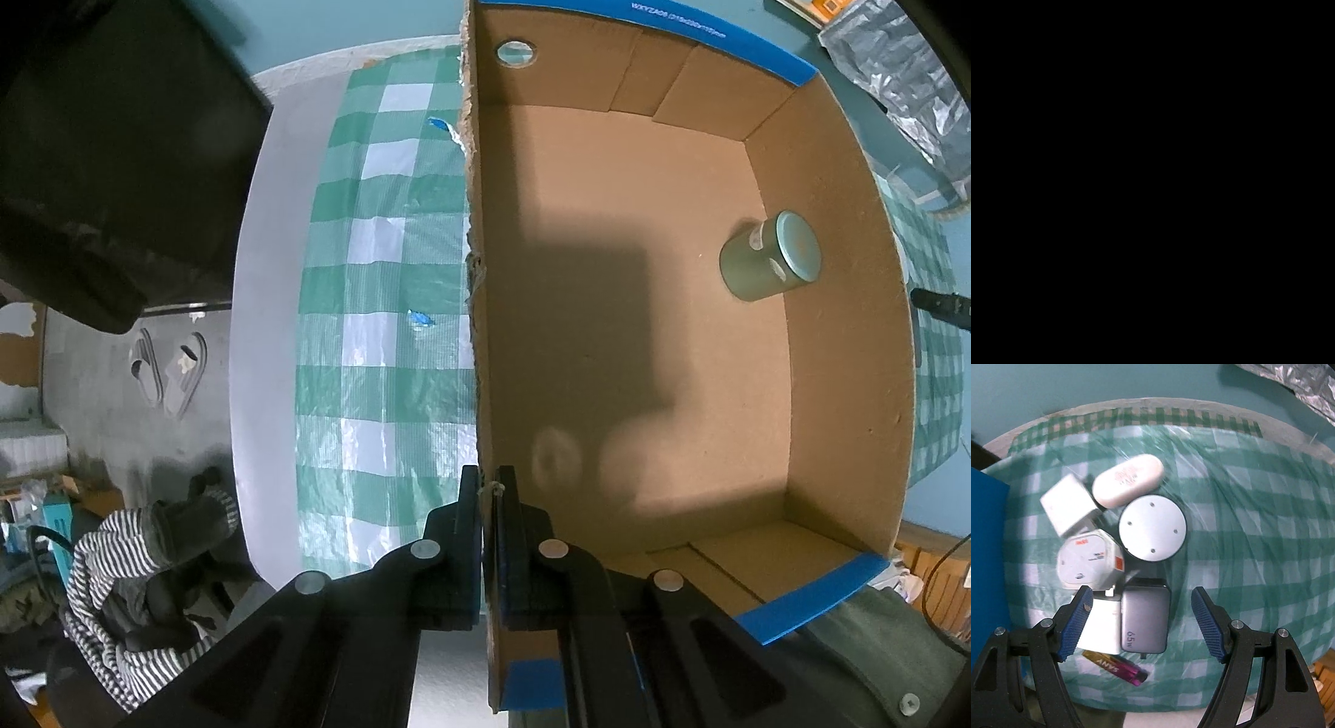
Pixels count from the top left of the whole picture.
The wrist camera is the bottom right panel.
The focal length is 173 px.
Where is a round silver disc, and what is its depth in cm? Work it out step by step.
Position in the image: (1153, 528)
Edges: (1119, 528), (1186, 528)
Span in pixels = 1186 - 1119 = 67 px
Actual span ≈ 5.8 cm
Depth = focal length * actual span / span in pixels = 173 * 5.8 / 67 = 15.0 cm
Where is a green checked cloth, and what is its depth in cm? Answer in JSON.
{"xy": [1260, 532], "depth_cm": 16.4}
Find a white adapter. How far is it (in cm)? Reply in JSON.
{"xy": [1104, 624], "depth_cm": 14.4}
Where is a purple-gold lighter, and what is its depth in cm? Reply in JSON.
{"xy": [1118, 668], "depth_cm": 16.0}
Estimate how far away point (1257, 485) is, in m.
0.166
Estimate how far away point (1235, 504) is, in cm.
16.8
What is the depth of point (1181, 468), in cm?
17.4
